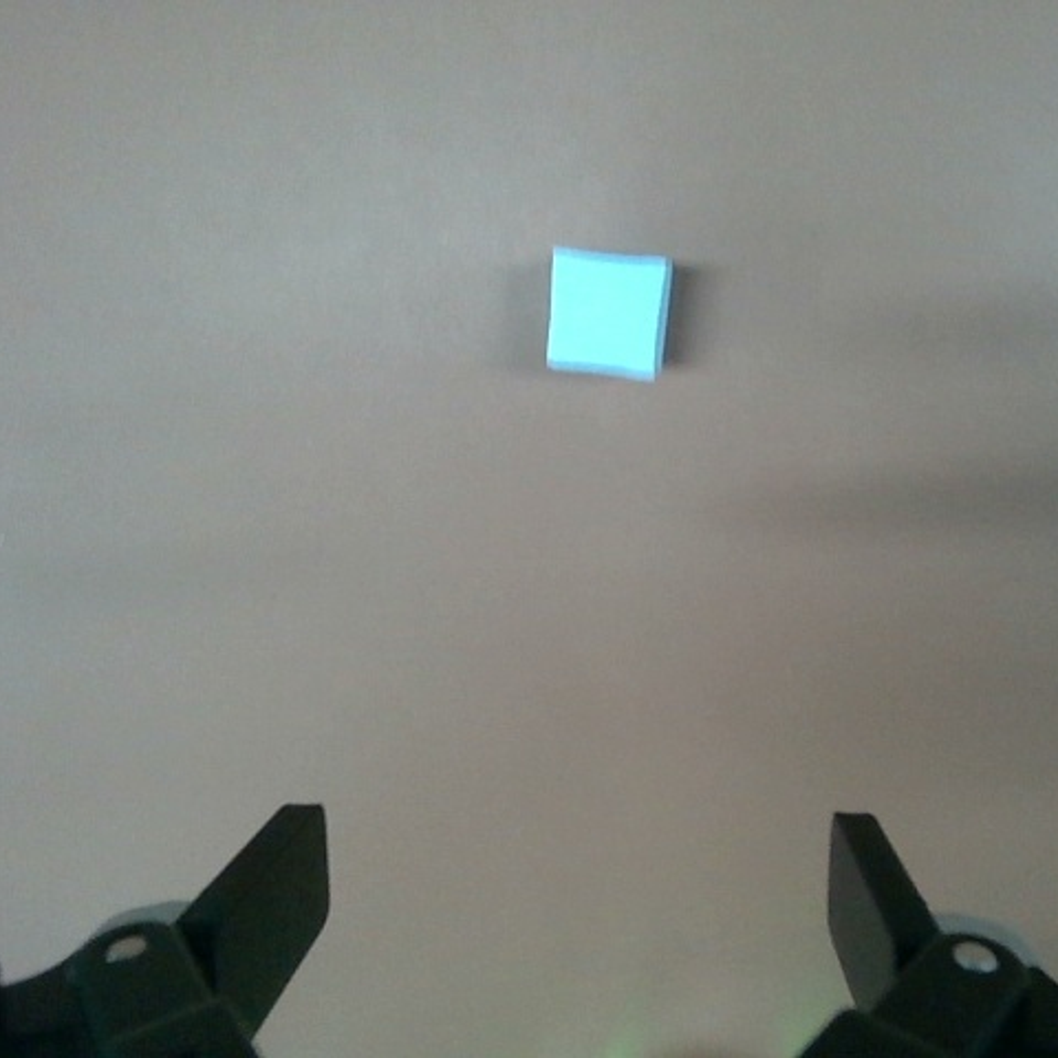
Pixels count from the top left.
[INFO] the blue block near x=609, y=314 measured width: 62 mm
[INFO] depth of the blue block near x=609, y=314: 462 mm
